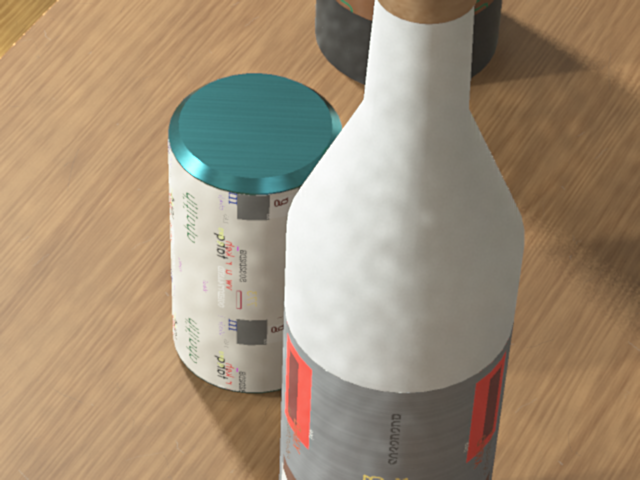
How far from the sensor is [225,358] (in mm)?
876

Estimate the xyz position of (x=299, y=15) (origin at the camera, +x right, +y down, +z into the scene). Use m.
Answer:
(-0.010, -0.108, 1.061)

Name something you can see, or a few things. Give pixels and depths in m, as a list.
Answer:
- can [238,220]: 0.818 m

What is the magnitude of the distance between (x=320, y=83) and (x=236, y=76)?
0.184 metres

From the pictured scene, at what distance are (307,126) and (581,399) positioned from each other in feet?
0.559

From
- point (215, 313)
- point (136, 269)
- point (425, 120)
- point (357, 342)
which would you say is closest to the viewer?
point (425, 120)

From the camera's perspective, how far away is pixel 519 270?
2.297 feet

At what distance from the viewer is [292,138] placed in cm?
82.3

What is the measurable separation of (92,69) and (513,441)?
0.936ft

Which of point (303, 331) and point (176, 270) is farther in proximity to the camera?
point (176, 270)

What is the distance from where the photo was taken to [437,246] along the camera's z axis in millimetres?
668

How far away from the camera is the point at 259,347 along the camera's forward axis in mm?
869

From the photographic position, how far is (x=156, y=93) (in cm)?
101.9

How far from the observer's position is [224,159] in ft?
2.670

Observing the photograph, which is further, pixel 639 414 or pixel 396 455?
pixel 639 414

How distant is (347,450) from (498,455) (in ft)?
0.529

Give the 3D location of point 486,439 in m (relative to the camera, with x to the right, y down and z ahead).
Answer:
(0.056, 0.068, 0.745)

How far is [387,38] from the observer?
2.073 feet
